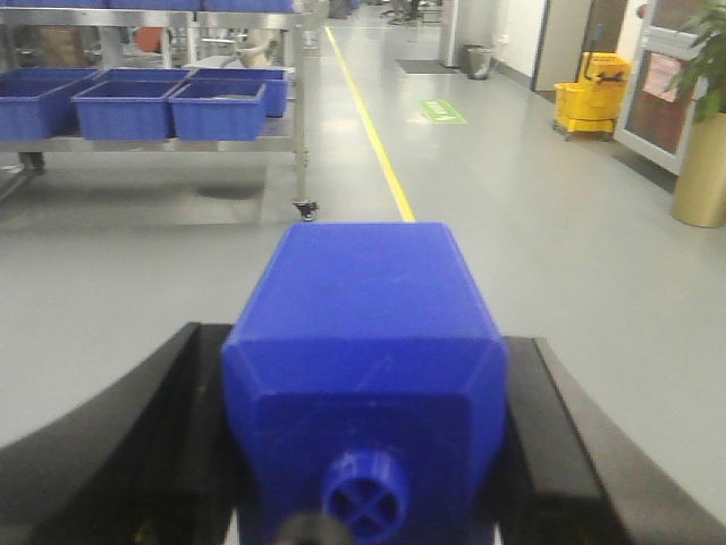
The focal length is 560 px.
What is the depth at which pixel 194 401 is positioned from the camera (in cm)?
9.5

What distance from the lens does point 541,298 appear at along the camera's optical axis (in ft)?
6.634

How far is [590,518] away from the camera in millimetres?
68

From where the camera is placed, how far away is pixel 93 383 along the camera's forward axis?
1.587 metres

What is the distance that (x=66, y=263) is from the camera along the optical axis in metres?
2.199

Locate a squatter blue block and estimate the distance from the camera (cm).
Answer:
(363, 329), 8.8 cm

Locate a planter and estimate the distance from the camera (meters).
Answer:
(702, 170), 2.528 meters

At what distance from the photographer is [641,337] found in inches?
71.67

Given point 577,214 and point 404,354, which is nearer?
point 404,354

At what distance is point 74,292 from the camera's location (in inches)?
79.44

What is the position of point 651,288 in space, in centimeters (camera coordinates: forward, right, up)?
(209.8, 112.9, -15.7)

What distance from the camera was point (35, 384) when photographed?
1580mm

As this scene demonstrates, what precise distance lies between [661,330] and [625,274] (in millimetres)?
381

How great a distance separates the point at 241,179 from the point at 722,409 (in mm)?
2348

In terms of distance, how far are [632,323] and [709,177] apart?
1.066 meters

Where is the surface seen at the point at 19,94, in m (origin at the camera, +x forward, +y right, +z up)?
(2.532, -1.474, 0.683)

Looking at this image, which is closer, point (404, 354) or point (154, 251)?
point (404, 354)

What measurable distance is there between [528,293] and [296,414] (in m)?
2.087

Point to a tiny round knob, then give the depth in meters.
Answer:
(363, 497), 0.081 meters

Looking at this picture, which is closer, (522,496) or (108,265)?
(522,496)
